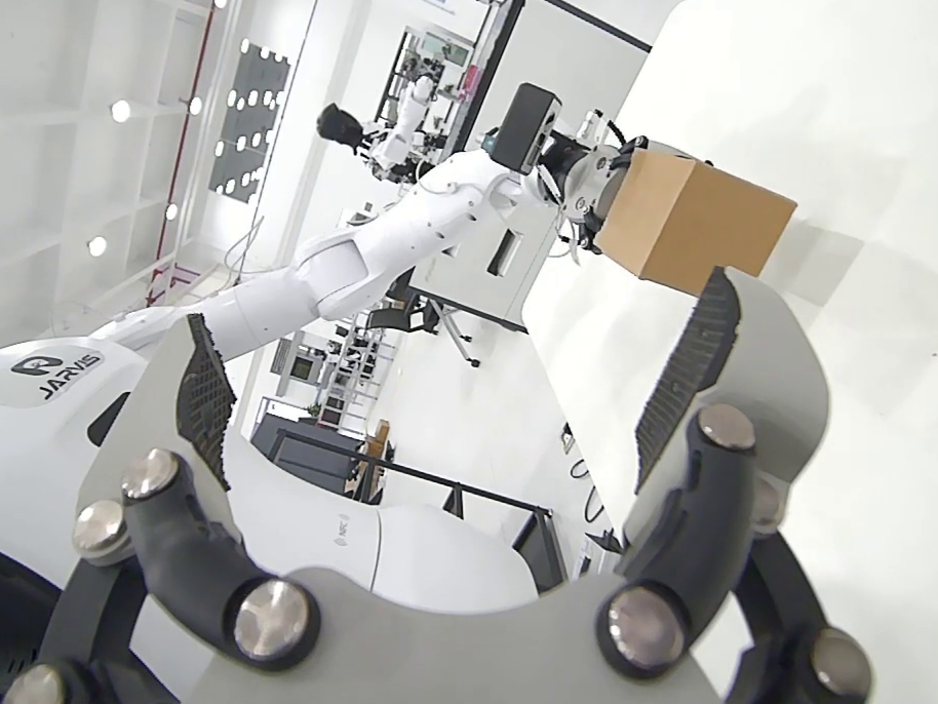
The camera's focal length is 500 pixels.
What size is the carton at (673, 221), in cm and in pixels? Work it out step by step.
Real size ≈ 11.5 cm
Endpoints: (615, 196), (767, 261)
Size in the image = √((767 - 615)² + (261 - 196)²) = 165 px
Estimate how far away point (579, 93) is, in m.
1.072
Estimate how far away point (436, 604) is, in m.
0.451
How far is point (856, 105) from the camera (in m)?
0.375
